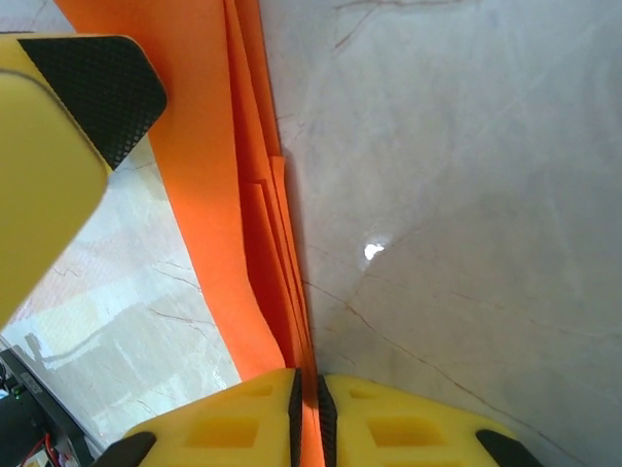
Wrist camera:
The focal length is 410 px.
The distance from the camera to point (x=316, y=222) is 7.6 cm.
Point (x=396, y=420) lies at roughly 7.0 cm from the camera.
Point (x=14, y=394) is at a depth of 37.5 cm.
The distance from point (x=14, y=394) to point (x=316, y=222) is 43.8 cm.
